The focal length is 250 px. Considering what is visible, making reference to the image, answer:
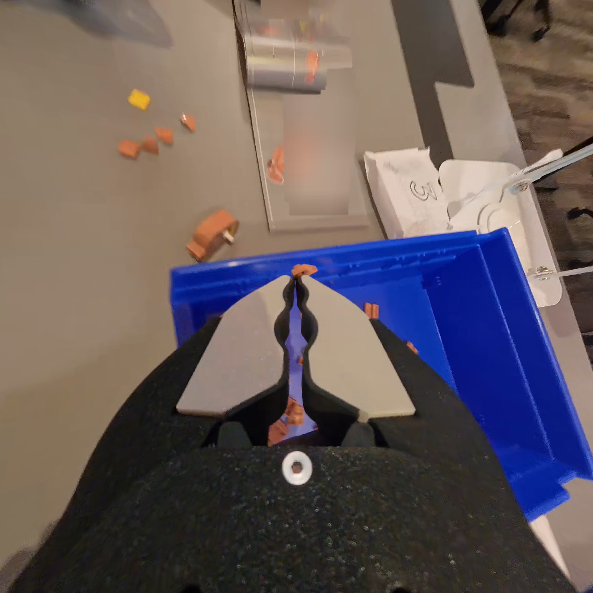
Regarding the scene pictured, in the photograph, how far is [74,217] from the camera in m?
0.236

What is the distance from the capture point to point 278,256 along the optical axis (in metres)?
0.167

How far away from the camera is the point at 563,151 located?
5.902 ft

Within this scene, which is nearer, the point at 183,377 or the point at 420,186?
the point at 183,377

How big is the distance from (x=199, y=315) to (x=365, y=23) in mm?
499

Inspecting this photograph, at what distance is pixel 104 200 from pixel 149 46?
0.201 m

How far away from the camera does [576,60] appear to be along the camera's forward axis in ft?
6.909

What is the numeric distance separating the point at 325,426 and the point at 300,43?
0.396 meters

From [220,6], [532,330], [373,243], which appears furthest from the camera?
[220,6]

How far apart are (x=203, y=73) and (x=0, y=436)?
408 mm

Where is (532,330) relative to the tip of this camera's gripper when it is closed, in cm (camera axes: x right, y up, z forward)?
(20.3, -3.9, 7.0)

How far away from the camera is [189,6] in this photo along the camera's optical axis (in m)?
0.312

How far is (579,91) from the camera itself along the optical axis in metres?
2.016

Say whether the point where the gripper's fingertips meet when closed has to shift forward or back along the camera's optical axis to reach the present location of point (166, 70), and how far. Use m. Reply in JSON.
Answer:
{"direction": "forward", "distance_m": 0.144}

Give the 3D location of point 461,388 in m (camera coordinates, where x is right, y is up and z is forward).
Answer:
(0.190, -0.106, 0.286)

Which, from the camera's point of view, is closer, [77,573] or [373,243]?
[77,573]

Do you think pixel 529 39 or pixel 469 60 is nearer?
pixel 469 60

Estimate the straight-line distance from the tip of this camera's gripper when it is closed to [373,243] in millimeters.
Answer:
79

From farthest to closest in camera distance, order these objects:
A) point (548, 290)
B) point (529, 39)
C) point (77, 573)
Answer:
1. point (529, 39)
2. point (548, 290)
3. point (77, 573)

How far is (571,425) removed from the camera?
200 mm

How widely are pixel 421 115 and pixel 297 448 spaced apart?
0.477 m

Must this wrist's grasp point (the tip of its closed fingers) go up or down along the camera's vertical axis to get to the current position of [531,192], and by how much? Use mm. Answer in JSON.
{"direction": "up", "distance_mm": 155}

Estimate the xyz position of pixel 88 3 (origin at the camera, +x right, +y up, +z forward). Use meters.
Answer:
(-0.235, 0.331, 0.281)

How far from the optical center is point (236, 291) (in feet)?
0.661

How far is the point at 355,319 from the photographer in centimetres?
9.5

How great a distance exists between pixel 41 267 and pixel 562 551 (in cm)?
62.2

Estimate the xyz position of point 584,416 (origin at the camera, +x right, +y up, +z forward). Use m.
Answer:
(0.382, -0.159, 0.330)
